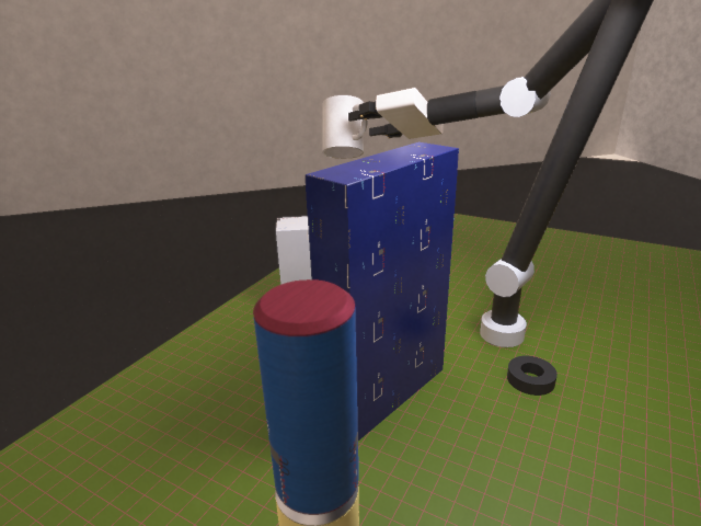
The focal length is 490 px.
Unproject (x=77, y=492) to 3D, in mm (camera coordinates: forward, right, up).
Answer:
(558, -312, -262)

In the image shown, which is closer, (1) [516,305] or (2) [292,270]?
(1) [516,305]

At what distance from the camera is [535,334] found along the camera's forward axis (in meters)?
0.82

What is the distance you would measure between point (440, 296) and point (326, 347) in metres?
0.45

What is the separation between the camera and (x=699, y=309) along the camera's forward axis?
88.0 centimetres

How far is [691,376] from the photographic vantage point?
71.5 centimetres

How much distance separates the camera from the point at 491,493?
544 millimetres

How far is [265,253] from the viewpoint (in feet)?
9.30

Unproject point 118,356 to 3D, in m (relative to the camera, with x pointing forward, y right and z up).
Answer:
(1.962, -0.929, -0.375)

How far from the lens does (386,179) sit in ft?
1.67

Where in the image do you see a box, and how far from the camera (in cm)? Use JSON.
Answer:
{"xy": [388, 264], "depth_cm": 55.5}

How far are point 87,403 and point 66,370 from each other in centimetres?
141.3

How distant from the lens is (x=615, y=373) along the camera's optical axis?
726 millimetres

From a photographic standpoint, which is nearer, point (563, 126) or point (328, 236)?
point (328, 236)

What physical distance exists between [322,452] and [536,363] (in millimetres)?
540

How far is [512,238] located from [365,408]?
13.11 inches

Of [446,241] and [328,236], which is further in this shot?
[446,241]

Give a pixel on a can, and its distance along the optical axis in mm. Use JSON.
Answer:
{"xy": [310, 392], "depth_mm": 248}

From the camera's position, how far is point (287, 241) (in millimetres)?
844

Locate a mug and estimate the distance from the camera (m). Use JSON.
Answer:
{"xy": [342, 128], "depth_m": 0.840}
